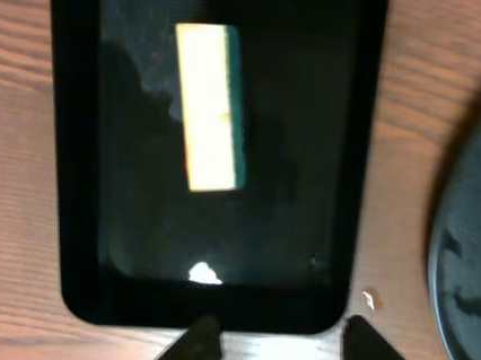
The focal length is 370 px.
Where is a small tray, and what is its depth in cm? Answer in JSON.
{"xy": [268, 233], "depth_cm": 27.2}
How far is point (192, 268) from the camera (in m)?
0.27
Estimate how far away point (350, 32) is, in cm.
24.6
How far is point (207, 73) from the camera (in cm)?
19.5
